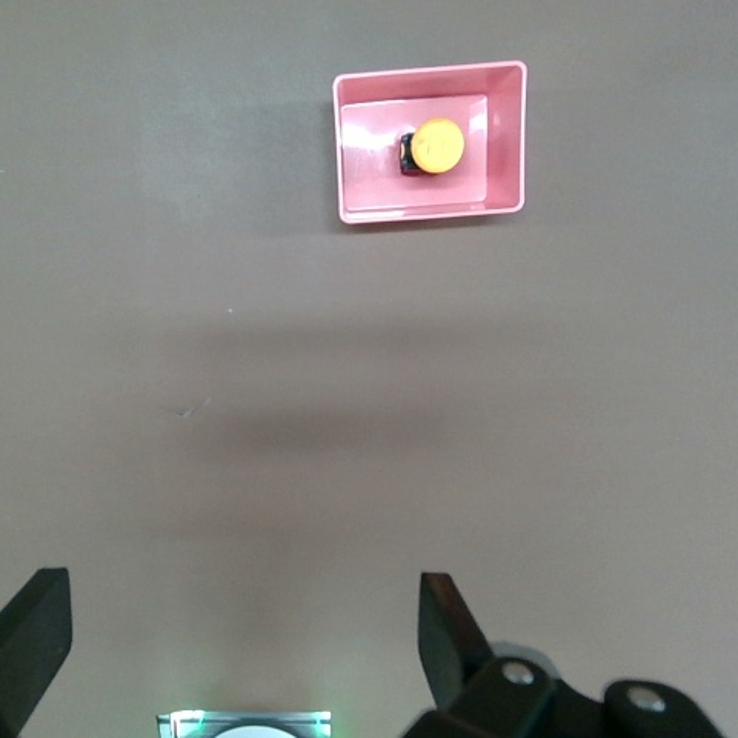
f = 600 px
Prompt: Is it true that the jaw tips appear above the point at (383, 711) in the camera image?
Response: Yes.

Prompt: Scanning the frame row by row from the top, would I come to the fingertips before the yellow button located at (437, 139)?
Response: No.

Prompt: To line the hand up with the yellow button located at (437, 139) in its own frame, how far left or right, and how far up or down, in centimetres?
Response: 12.3 centimetres to the right, 19.9 centimetres up.

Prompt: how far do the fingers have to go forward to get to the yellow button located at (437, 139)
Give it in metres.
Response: Roughly 0.299 metres.

